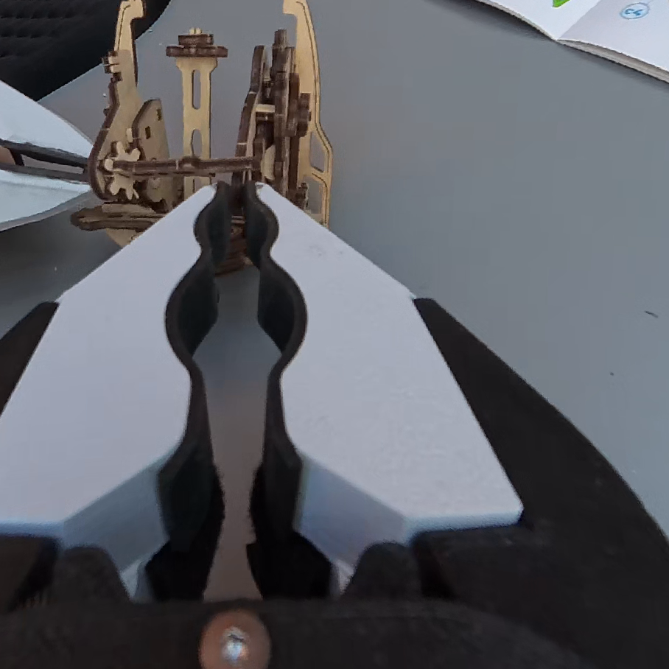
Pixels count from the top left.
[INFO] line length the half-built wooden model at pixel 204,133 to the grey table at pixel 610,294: 12 centimetres
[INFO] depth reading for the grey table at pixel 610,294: 17 centimetres
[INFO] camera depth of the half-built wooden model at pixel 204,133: 16 centimetres
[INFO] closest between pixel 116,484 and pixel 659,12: pixel 116,484
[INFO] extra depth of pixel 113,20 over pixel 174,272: 18 centimetres
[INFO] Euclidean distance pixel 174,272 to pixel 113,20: 26 centimetres
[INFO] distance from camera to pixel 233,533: 18 centimetres
